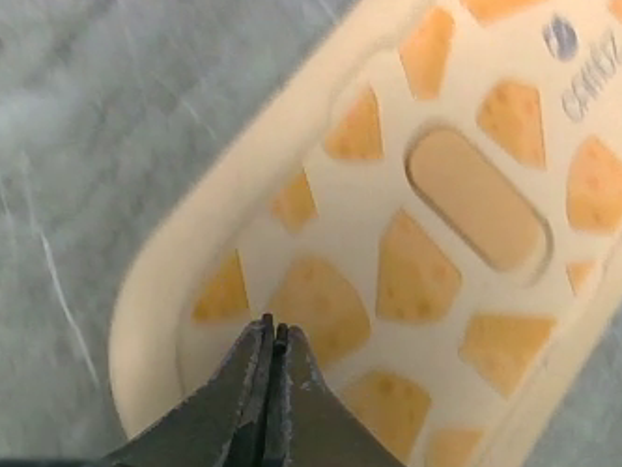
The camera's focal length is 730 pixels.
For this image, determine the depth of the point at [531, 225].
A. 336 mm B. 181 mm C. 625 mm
B. 181 mm
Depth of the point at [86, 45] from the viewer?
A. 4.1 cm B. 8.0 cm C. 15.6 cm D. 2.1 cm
C. 15.6 cm
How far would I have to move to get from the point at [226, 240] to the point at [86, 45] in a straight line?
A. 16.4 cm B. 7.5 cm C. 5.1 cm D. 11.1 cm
C. 5.1 cm
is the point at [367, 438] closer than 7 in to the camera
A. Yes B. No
A. Yes
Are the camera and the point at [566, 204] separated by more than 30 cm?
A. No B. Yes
A. No
